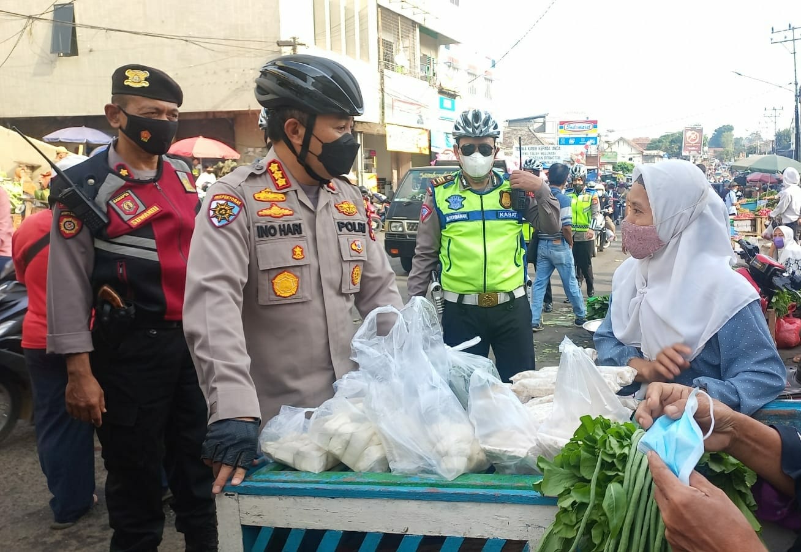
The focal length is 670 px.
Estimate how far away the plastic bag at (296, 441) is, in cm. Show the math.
Edges: (264, 456), (334, 456)
True size ≈ 18.9 cm
Size in the image = 334 − 264 = 70 px
Distance from the camera = focal length × true size / size in the image = 670 × 18.9 / 70 = 180.9 cm
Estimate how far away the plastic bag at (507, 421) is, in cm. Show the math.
Edges: (480, 369), (525, 474)
True size ≈ 31.8 cm
Size in the image = √((525 − 480)² + (474 − 369)²) = 114 px
Distance from the camera = focal length × true size / size in the image = 670 × 31.8 / 114 = 186.9 cm
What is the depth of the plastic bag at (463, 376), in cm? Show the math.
Edges: (477, 336), (464, 409)
True size ≈ 23.7 cm
Size in the image = √((477 − 464)² + (409 − 336)²) = 74 px
Distance from the camera = focal length × true size / size in the image = 670 × 23.7 / 74 = 214.6 cm
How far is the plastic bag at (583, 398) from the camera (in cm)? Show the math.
Edges: (567, 337), (606, 418)
True size ≈ 26.2 cm
Size in the image = √((606 − 567)² + (418 − 337)²) = 90 px
Distance from the camera = focal length × true size / size in the image = 670 × 26.2 / 90 = 195.0 cm
